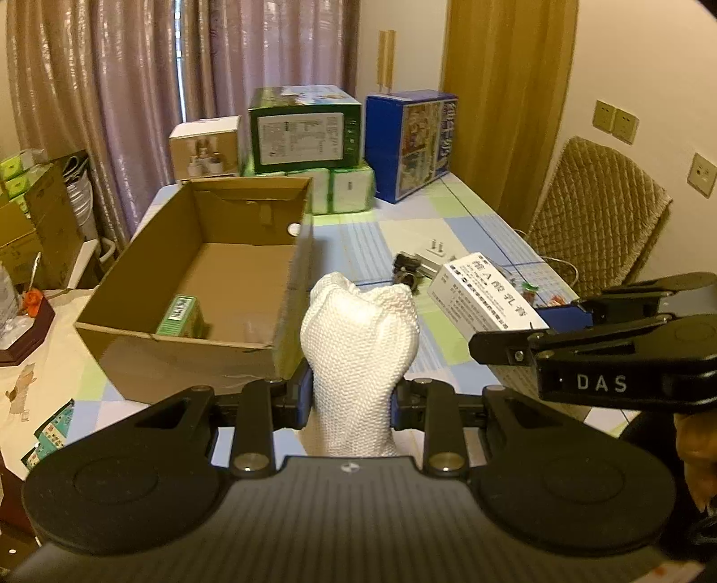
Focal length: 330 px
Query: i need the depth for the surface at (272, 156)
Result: around 56.8 cm
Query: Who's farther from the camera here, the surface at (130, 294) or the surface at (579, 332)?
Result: the surface at (130, 294)
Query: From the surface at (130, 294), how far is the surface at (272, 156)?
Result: around 35.6 cm
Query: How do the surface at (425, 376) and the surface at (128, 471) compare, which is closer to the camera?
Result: the surface at (128, 471)
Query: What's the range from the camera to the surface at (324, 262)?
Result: around 54.9 cm
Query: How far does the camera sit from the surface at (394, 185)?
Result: around 68.7 cm
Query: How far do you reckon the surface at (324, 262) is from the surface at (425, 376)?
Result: around 25.8 cm
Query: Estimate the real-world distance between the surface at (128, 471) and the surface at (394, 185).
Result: around 70.0 cm
